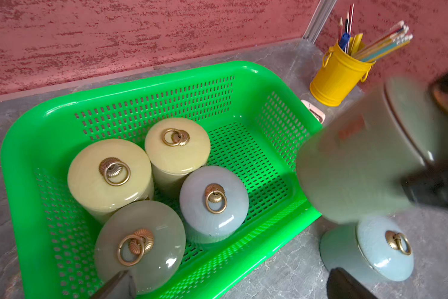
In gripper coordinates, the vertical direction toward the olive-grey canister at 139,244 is down.
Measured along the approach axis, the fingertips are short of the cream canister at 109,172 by 12 cm.
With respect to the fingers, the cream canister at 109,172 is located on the left.
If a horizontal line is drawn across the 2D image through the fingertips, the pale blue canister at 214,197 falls above it.
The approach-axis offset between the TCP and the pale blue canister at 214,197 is 12 cm.
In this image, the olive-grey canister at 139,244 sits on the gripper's left.
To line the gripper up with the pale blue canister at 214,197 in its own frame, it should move 2 cm to the left and 4 cm down.
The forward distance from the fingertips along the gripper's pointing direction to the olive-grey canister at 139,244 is 7 cm.
